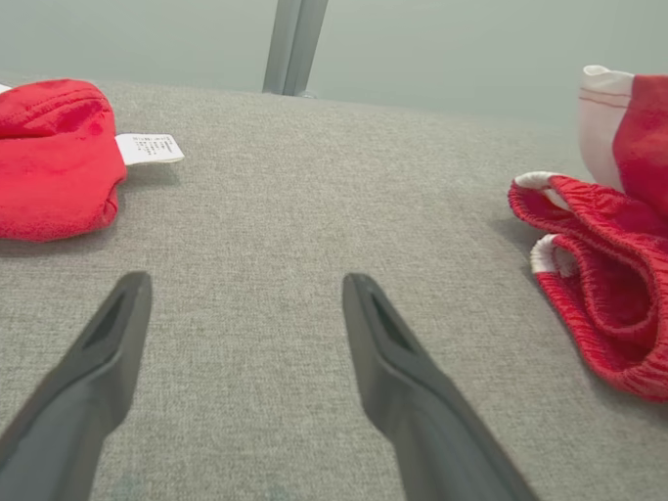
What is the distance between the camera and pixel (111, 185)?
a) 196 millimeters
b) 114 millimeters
a) 196 millimeters

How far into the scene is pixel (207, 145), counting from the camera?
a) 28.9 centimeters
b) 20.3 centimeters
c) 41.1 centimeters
a) 28.9 centimeters

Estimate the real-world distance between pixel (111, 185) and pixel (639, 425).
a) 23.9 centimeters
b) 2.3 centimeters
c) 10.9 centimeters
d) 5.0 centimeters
a) 23.9 centimeters

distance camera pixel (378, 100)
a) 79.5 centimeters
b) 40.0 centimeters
a) 79.5 centimeters

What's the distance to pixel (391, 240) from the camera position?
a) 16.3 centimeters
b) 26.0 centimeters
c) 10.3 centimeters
b) 26.0 centimeters

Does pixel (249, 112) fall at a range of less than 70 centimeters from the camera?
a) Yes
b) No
a) Yes

